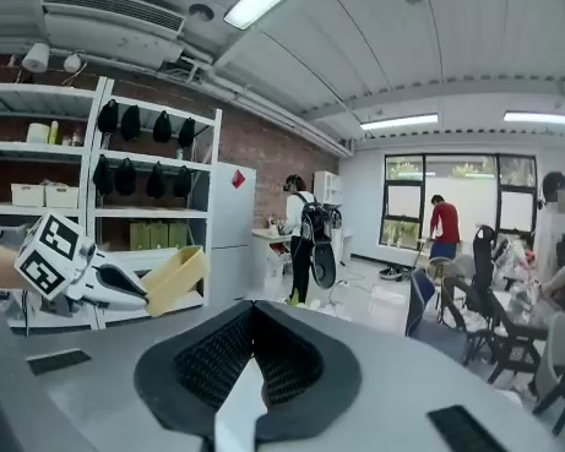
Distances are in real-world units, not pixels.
Q: Please determine how far apart the point at column 371, row 158 and the point at column 103, row 94 are. Reply in plain English.
A: 17.7 ft or so.
Q: dist the point at column 357, row 262 to the point at column 395, row 81? Reply in plain English.
A: Roughly 12.8 ft.
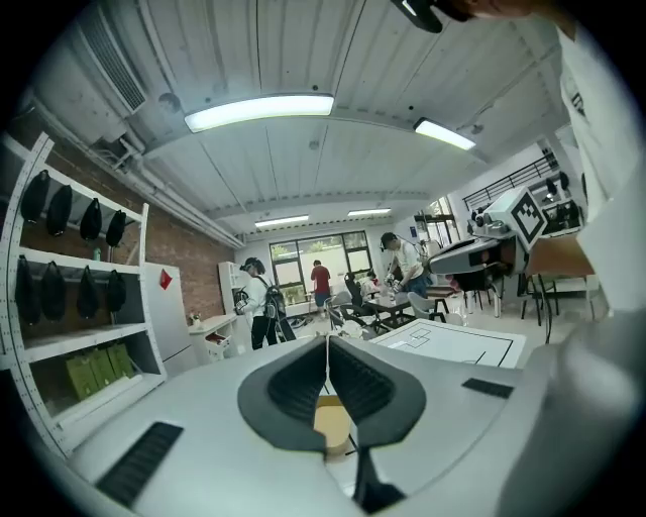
Q: Please determine how far apart the point at column 297, row 185 and the point at column 199, row 212 are. Reply in plain English.
A: 6.1 ft or so.
Q: dist the point at column 195, row 200 to the point at column 202, row 348? Reply in plain English.
A: Roughly 8.6 ft.
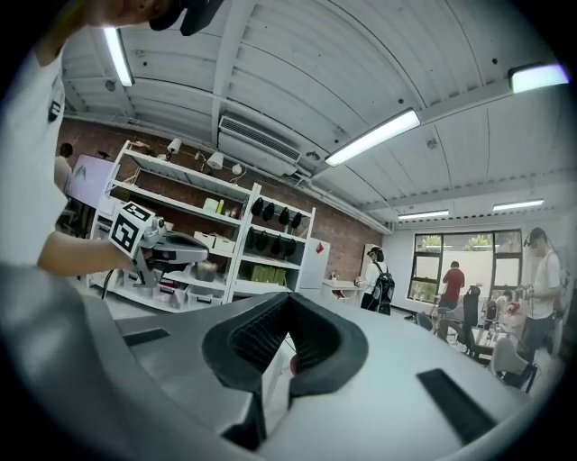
Q: Please determine how far apart the point at column 208, row 246 and the point at column 318, row 195 are. Reply in plain English.
A: 7.7 ft or so.
Q: dist the point at column 401, row 281 to the point at column 336, row 134? Reply in plain English.
A: Roughly 17.1 ft.
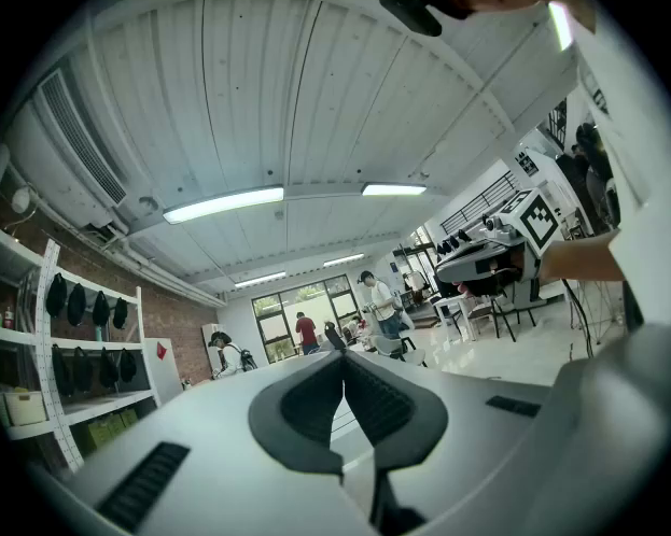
Q: Please determine how far apart the point at column 358, row 242 and the point at column 249, row 276 are. Reply in plain English.
A: 10.5 ft or so.
Q: dist the point at column 306, row 157 to the point at column 231, row 324? Reply in plain English.
A: Roughly 17.7 ft.
